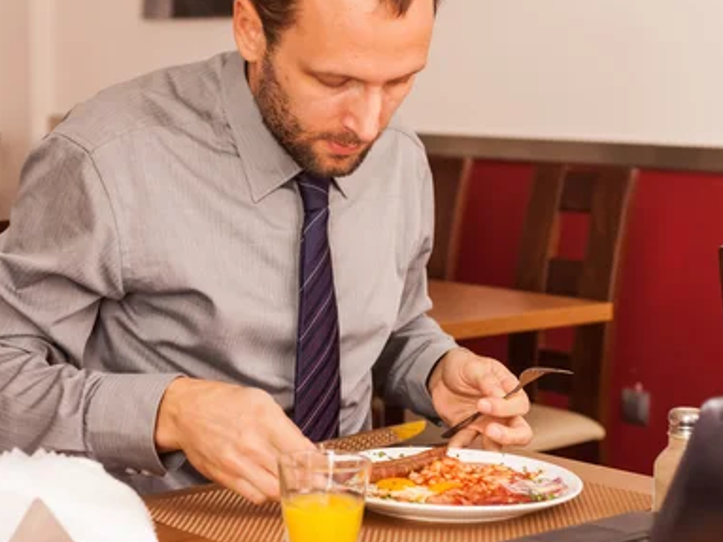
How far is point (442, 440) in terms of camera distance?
1774mm

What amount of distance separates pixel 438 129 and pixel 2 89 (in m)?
2.42

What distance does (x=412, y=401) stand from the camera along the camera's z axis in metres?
1.94

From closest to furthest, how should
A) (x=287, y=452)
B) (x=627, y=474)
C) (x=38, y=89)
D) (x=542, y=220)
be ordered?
(x=287, y=452), (x=627, y=474), (x=542, y=220), (x=38, y=89)

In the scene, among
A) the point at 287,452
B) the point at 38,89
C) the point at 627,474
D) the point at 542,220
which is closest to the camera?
the point at 287,452

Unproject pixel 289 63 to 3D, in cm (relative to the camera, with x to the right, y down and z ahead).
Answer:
(-8, -24, 176)

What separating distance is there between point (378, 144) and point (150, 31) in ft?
11.0

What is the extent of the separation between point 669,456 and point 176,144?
0.73 meters

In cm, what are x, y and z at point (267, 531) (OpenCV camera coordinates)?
(-9, 24, 139)

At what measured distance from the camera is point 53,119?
577cm

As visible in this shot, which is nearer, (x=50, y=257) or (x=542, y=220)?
(x=50, y=257)

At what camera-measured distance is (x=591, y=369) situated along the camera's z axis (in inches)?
143

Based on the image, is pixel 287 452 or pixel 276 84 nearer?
pixel 287 452

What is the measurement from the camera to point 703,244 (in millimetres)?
3678

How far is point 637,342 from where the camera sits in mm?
3832

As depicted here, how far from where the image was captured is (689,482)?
110 cm

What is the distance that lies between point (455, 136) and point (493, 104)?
0.53 feet

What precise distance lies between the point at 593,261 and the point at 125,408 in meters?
2.23

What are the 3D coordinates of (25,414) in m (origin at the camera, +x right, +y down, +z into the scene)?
(-0.35, 0.15, 1.57)

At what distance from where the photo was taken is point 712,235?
367 centimetres

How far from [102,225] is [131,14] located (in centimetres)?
376

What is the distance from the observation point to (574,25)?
3.85 meters

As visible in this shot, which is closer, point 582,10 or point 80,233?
point 80,233
